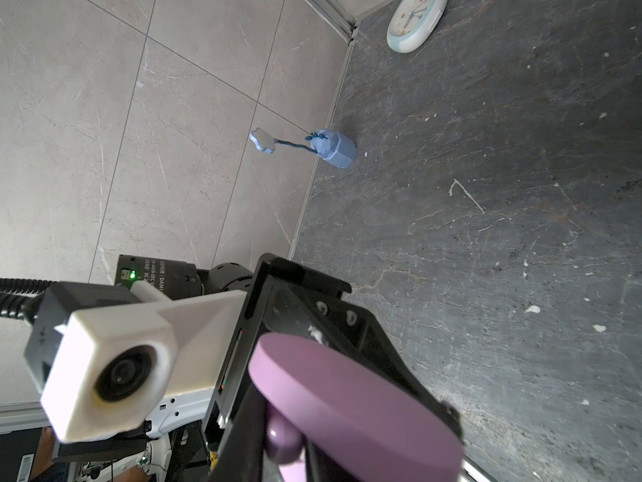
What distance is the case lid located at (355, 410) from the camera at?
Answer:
0.062 m
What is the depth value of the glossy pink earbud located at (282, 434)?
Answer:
0.069 m
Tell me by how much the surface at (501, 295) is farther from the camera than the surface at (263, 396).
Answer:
0.295 m
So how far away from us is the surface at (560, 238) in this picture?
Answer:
0.350 m
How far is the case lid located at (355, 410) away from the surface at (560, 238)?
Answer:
0.394 m
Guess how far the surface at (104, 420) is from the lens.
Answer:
0.076 m
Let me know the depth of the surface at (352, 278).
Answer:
0.558 m
